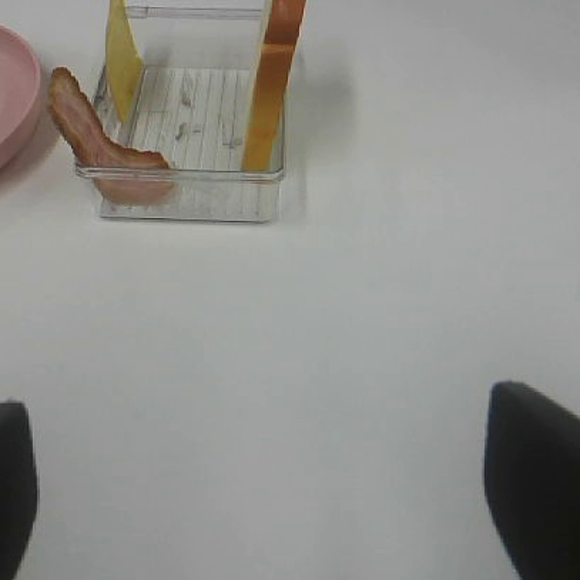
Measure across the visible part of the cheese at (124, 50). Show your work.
Physical size ≈ 9.0 cm
Edges: (124, 2), (124, 121)
Size in pixels = 121 - 2 = 119 px
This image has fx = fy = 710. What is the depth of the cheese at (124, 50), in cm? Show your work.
Distance = focal length · physical size / size in pixels = 710 · 9.0 / 119 = 53.7 cm
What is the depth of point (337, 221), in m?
0.477
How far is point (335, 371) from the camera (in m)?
0.402
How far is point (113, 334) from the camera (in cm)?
41.9
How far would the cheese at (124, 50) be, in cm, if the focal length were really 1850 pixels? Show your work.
Distance = focal length · physical size / size in pixels = 1850 · 9.0 / 119 = 139.9 cm
